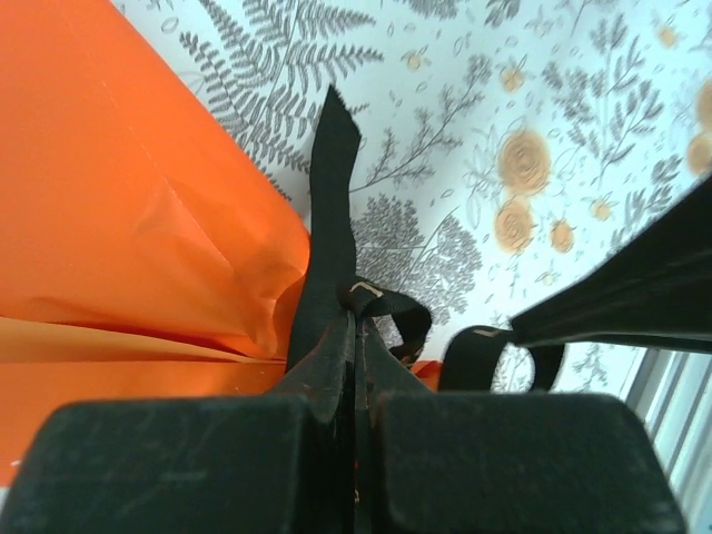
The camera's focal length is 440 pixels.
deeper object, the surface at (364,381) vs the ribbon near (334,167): ribbon near (334,167)
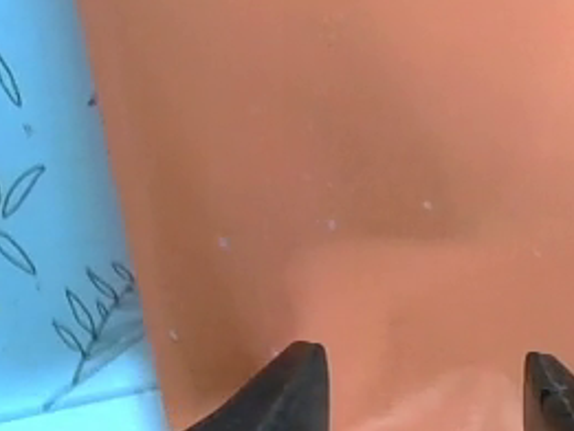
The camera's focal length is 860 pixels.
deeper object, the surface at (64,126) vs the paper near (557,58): paper near (557,58)
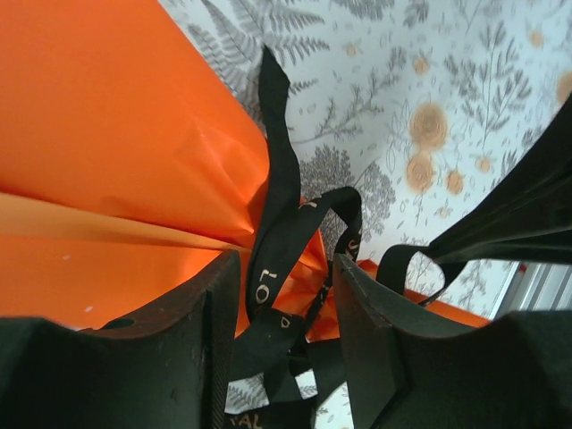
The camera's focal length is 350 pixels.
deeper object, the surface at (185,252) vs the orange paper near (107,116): surface at (185,252)
